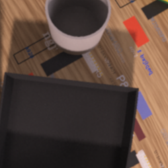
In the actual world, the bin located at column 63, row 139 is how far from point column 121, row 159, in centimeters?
~9.0 cm
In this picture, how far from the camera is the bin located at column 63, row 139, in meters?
~0.404 m
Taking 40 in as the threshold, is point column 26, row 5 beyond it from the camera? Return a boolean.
False
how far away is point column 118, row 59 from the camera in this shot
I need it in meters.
~0.421 m
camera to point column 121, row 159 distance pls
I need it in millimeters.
~385 mm
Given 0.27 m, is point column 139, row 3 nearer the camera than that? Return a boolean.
False
